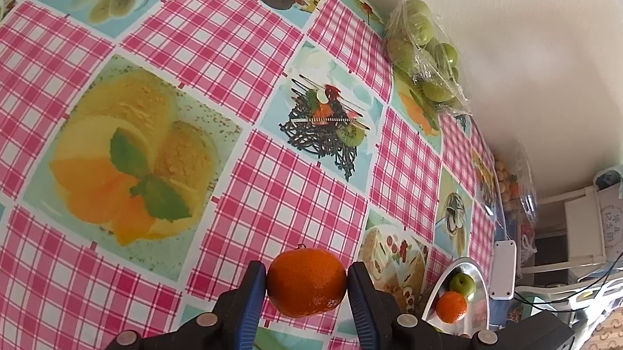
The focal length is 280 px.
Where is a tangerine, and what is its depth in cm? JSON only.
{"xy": [305, 279], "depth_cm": 11.2}
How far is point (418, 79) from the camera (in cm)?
33.6
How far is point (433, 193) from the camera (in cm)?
32.9
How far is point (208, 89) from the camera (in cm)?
18.0
